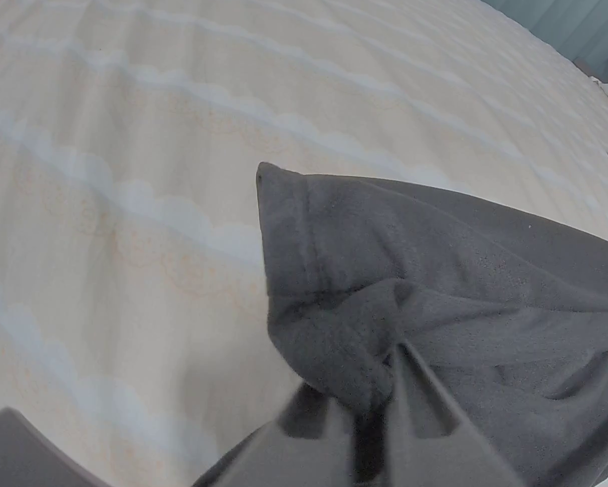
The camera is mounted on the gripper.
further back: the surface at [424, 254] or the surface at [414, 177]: surface at [414, 177]
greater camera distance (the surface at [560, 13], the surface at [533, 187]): surface at [560, 13]
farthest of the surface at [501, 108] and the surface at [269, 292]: surface at [501, 108]
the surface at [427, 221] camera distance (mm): 122
